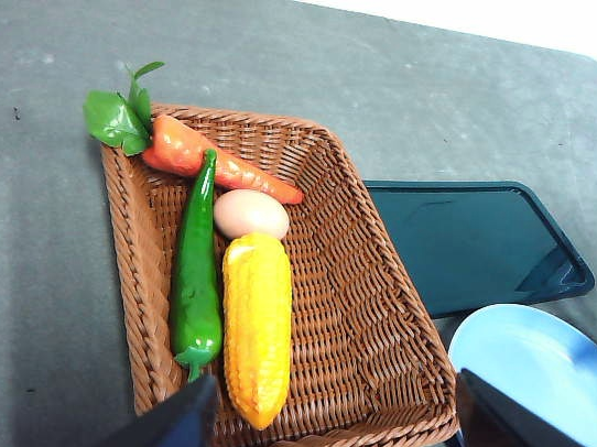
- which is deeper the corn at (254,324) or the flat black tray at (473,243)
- the flat black tray
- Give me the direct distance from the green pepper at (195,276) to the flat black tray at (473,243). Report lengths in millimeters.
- around 313 mm
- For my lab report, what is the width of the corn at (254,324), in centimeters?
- around 4.3 cm
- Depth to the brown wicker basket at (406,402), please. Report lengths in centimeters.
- around 34.7 cm
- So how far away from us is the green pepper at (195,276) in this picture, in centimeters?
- around 34.2 cm
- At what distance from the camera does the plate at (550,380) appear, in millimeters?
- around 456 mm
